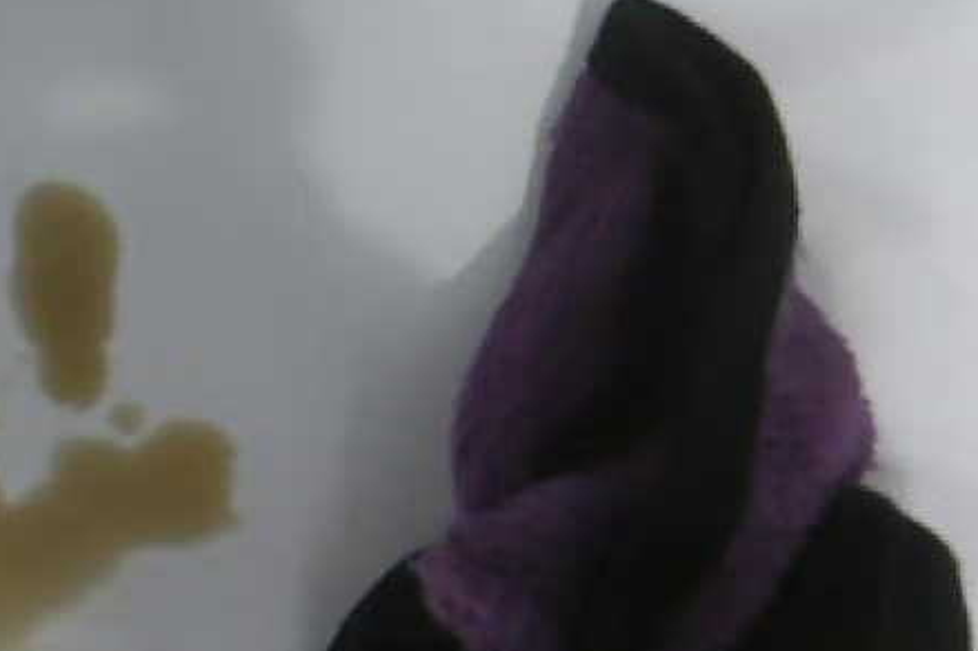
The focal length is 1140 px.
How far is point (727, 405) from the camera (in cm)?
11.1
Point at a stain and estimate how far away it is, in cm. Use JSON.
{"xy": [65, 232], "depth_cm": 13.7}
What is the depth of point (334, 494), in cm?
14.1
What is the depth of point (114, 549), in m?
0.14
